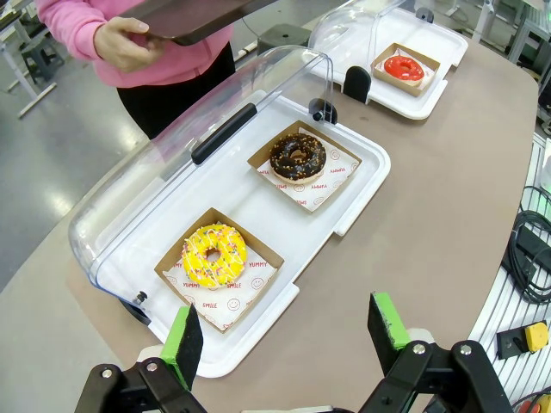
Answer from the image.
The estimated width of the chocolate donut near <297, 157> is 9.1 cm.
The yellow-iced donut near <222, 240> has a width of 9.2 cm.
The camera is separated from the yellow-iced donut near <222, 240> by 43.4 cm.
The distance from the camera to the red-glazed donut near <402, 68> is 59.5 cm.
